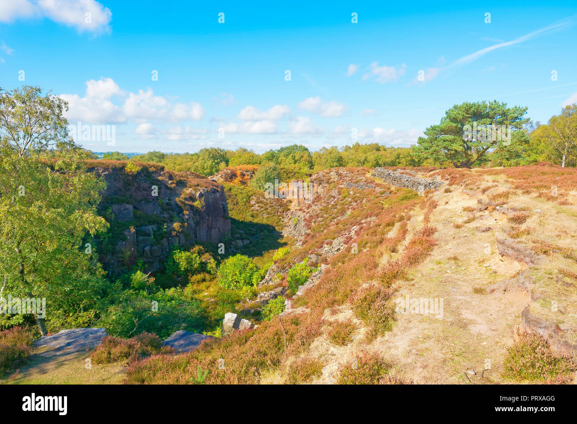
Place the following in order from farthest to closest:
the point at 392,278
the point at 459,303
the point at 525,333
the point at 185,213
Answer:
the point at 185,213 → the point at 392,278 → the point at 459,303 → the point at 525,333

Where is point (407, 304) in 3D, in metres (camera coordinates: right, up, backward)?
(5.64, -4.36, -10.94)

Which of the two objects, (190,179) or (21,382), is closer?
(21,382)

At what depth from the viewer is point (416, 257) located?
47.6ft

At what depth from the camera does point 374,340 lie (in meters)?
9.15

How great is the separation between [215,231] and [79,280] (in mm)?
27175

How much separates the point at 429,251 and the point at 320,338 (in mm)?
9950

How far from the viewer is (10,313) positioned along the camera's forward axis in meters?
11.4

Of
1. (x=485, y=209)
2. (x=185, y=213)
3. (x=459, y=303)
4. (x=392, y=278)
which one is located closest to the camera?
(x=459, y=303)

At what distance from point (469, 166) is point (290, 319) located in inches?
1692

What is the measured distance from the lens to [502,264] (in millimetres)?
12266

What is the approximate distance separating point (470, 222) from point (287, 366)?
1740 cm

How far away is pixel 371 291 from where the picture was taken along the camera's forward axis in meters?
11.6

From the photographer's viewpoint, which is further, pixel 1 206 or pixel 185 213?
pixel 185 213

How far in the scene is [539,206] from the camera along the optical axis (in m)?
16.5

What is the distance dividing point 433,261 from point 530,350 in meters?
7.55

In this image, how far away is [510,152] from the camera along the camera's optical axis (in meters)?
32.6

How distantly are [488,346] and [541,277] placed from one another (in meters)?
4.70

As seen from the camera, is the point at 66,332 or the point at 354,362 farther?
the point at 66,332

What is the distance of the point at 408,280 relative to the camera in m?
12.8

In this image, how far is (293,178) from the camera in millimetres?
79938

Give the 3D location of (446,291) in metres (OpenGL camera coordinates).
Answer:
(7.83, -3.93, -11.47)

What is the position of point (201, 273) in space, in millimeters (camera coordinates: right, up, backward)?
(-11289, -7957, -29906)
